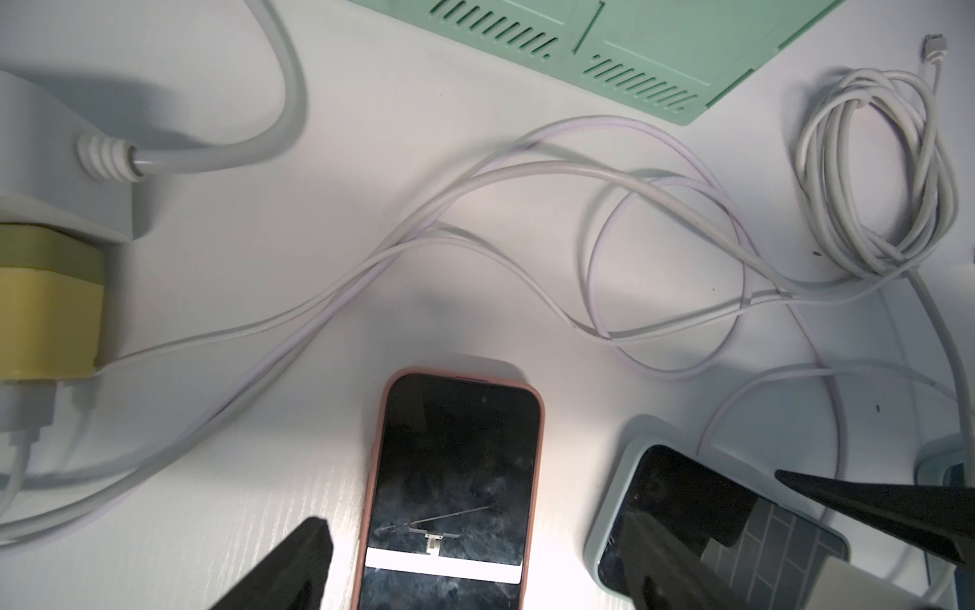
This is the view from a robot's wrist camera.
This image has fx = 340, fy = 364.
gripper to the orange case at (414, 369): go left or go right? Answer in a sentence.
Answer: Aligning the TCP with the orange case at (414, 369) requires a shift to the left.
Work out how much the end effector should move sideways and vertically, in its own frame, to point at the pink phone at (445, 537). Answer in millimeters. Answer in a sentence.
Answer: The alignment correction needed for the pink phone at (445, 537) in gripper coordinates is 14mm to the left and 51mm down.
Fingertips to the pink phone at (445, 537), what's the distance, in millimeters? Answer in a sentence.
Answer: The separation between the fingertips and the pink phone at (445, 537) measures 59mm.
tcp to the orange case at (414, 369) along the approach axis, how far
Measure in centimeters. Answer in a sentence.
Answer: Moving straight along its axis, the tool tip reaches the level of the orange case at (414, 369) after 6cm.
